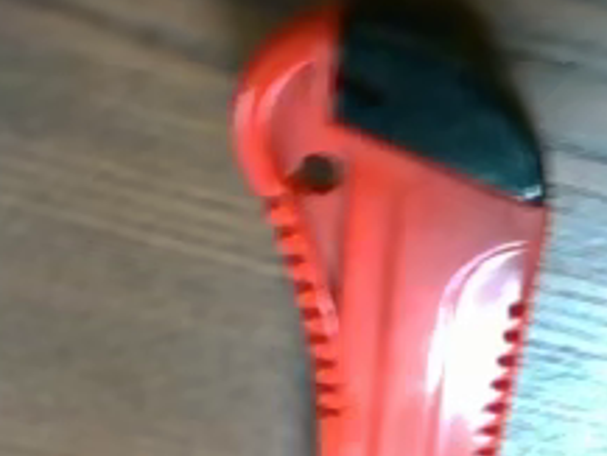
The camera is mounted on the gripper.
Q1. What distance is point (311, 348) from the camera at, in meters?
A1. 0.122 meters.

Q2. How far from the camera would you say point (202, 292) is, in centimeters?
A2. 13.2 centimeters.

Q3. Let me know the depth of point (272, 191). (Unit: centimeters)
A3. 10.9 centimeters.

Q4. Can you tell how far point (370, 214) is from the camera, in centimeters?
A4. 10.7 centimeters.

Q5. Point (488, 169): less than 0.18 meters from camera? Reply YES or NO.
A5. YES.

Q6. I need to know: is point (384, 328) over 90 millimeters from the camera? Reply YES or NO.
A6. YES.

